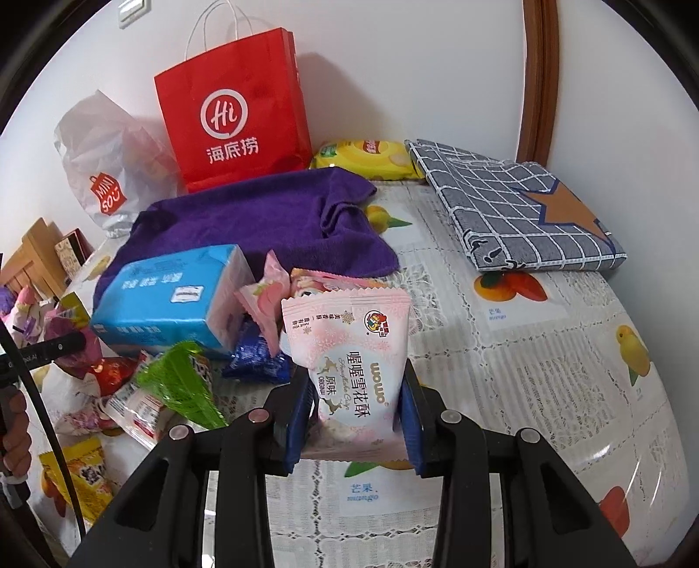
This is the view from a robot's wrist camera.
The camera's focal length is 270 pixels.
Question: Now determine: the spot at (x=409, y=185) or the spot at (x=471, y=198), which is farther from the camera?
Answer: the spot at (x=409, y=185)

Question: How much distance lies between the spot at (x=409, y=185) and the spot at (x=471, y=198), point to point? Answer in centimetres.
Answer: 12.1 centimetres

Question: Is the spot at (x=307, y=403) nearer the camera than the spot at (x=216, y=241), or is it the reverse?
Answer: the spot at (x=307, y=403)

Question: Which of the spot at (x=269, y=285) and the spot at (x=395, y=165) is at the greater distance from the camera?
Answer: the spot at (x=395, y=165)

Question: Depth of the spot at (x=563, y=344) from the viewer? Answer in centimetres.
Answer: 17.7 centimetres

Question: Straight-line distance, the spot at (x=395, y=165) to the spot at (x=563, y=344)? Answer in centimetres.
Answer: 34.8 centimetres

